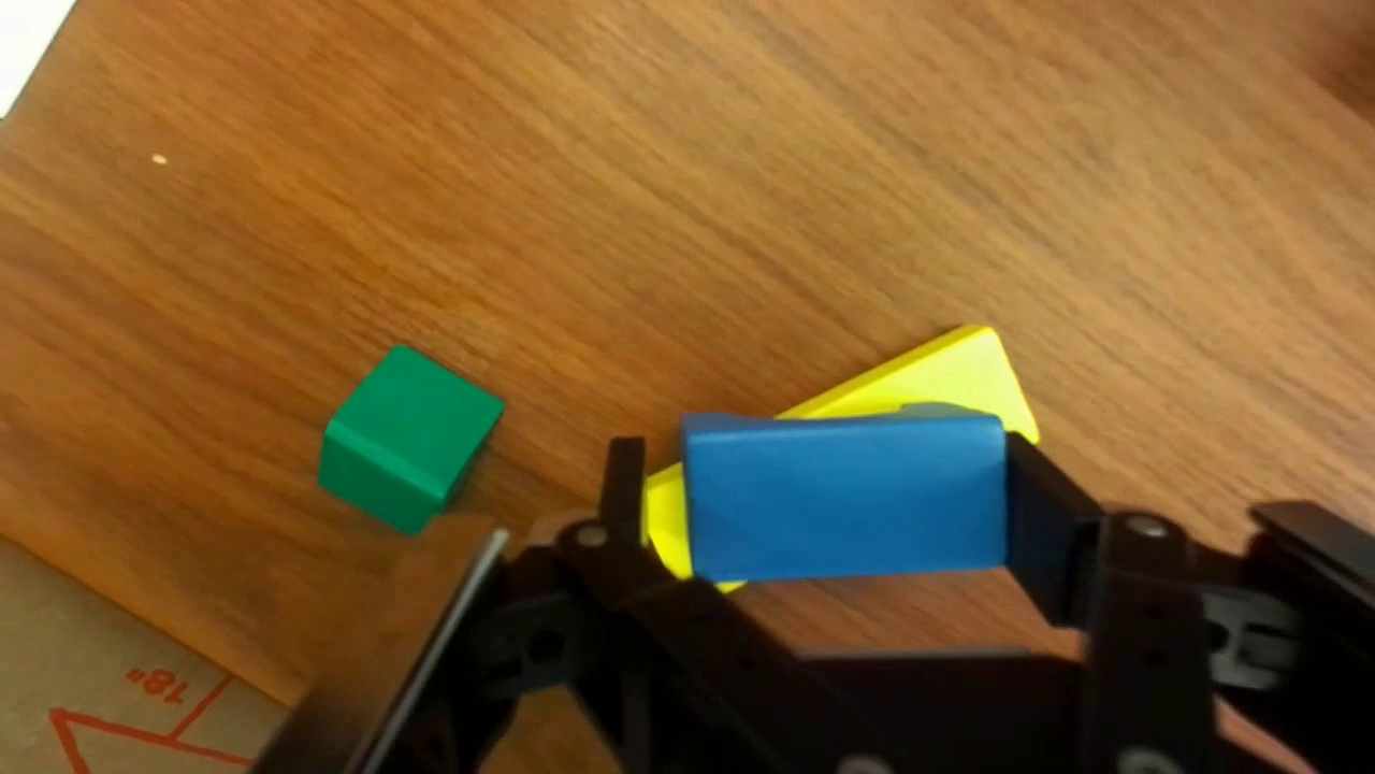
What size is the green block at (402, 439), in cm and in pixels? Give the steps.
Real span ≈ 3.7 cm
Edges: (362, 509), (444, 369)
Span in pixels = √((444 - 362)² + (509 - 369)²) = 162 px
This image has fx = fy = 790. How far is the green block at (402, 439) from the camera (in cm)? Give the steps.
Distance from the camera = focal length × real span / span in pixels = 790 × 3.7 / 162 = 18.0 cm
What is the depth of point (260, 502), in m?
0.19
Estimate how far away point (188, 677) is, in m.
0.19
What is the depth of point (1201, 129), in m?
0.19
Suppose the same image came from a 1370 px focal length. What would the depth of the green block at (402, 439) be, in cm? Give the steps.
Distance from the camera = focal length × real span / span in pixels = 1370 × 3.7 / 162 = 31.3 cm
